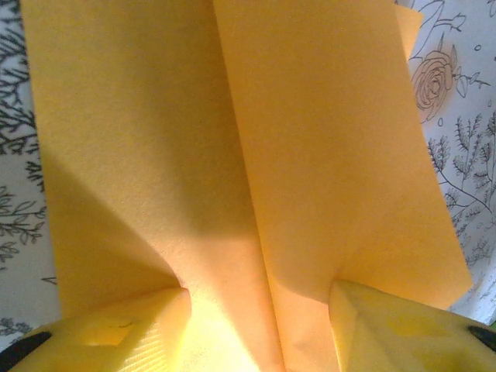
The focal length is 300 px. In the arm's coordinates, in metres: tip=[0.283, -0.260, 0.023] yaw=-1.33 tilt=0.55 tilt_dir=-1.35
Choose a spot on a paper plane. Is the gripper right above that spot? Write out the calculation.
Paper plane: pixel (233, 155)
Where the gripper would land: (243, 280)
Error right in the picture ≈ -0.001 m
Error up in the picture ≈ 0.045 m
Picture right, in the arm's axes = (cos(yaw), sin(yaw)) = (cos(-1.33), sin(-1.33)) = (0.238, -0.971)
Picture up, in the arm's axes = (-sin(yaw), cos(yaw)) = (0.971, 0.238)
Move = error right × picture right + error up × picture up = -0.001 × (0.238, -0.971) + 0.045 × (0.971, 0.238) = (0.043, 0.012) m
Target = tip + move = (0.283, -0.260) + (0.043, 0.012) = (0.326, -0.248) m
Length of the move = √(0.043² + 0.012²) = 0.045 m
Lined up (within 0.02 m)? 0.045 ≥ 0.02, so no
